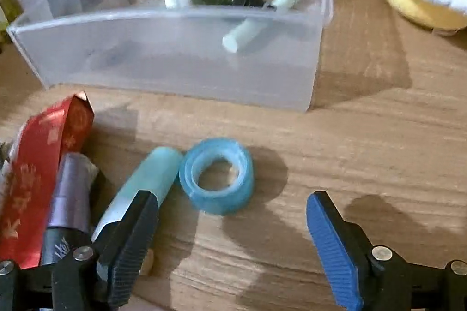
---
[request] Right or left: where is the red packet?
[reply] left
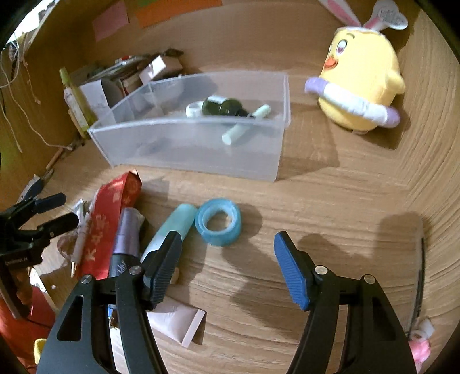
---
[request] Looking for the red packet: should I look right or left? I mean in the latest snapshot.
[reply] left
